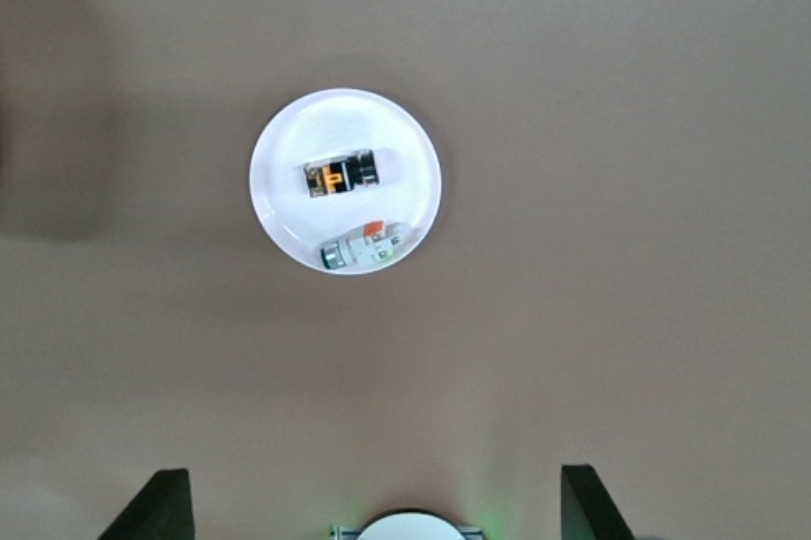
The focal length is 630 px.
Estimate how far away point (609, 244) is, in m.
0.646
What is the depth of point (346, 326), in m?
0.678
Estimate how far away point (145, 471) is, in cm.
74.5
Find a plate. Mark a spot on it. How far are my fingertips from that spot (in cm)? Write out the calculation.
Where the fingertips would meet: pixel (376, 479), depth ≈ 16.4 cm
Plate: pixel (328, 125), depth ≈ 59.4 cm
Forward = object depth - fingertip depth = 59.4 - 16.4 = 43.0 cm
Right of the fingertips ≈ -7.4 cm
Down from the fingertips ≈ -17.8 cm
Total distance = sqrt(forward^2 + right^2 + down^2) = sqrt(43.0^2 + (-7.4)^2 + (-17.8)^2) = 47.1 cm
